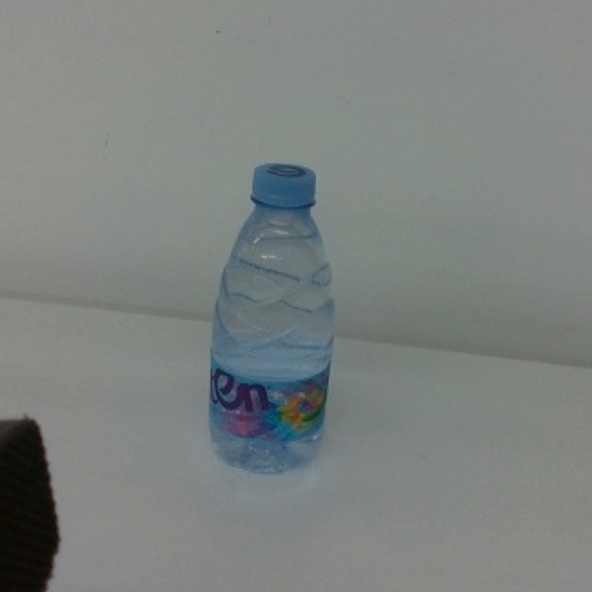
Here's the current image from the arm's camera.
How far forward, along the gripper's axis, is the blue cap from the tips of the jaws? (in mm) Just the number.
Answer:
283
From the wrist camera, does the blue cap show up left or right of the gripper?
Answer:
left
